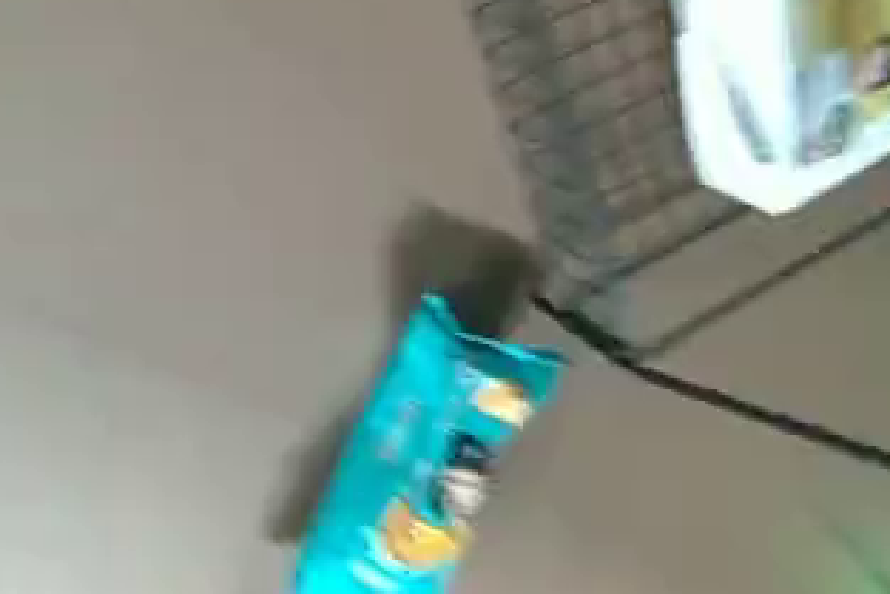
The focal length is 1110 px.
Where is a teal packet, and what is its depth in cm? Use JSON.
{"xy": [456, 396], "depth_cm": 34.8}
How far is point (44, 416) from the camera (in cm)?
32.3
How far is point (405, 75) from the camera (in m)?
0.341
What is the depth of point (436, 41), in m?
0.342
